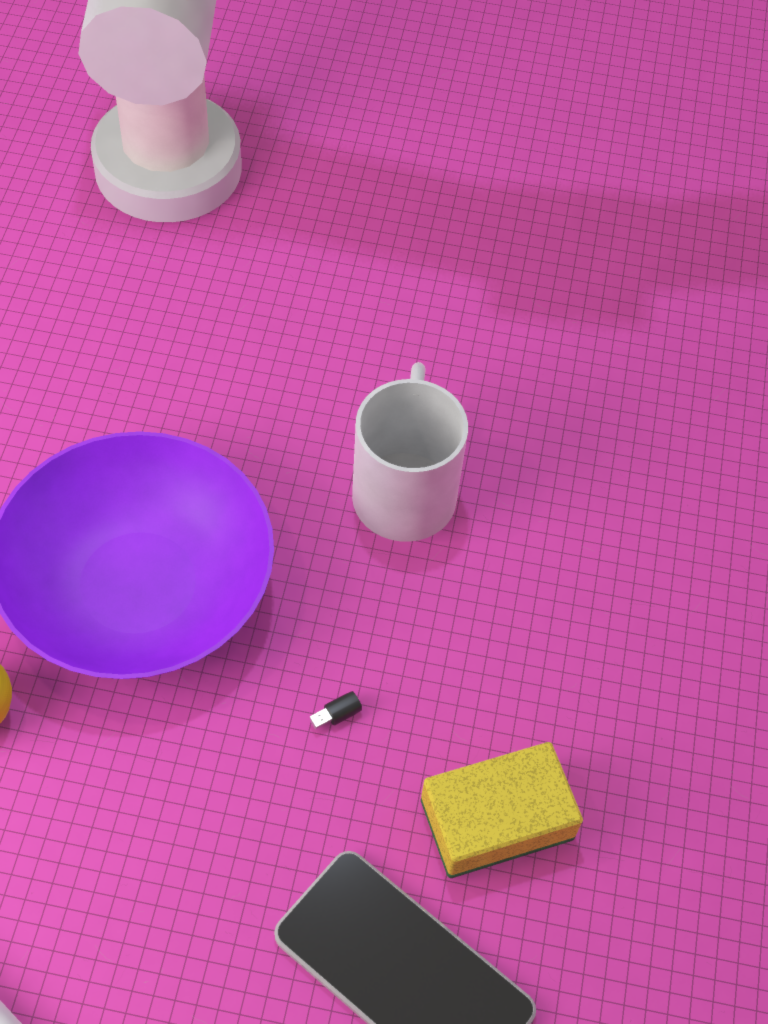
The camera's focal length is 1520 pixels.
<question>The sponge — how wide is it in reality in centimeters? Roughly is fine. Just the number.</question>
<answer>6</answer>
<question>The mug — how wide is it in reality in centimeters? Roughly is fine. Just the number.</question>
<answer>7</answer>
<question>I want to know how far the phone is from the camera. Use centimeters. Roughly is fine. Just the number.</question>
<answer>91</answer>
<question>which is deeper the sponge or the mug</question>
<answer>mug</answer>
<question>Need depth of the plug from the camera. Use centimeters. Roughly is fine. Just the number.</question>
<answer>99</answer>
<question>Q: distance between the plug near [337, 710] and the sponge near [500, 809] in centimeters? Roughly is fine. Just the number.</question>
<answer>13</answer>
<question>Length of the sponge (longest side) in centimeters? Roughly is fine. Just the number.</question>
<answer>9</answer>
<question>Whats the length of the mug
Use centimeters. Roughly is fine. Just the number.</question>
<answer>12</answer>
